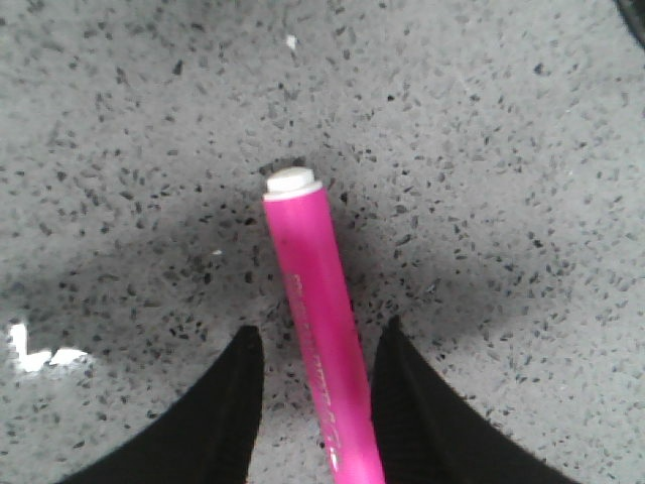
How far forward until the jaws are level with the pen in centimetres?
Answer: 1.2
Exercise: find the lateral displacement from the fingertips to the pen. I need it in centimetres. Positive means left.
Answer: +0.3
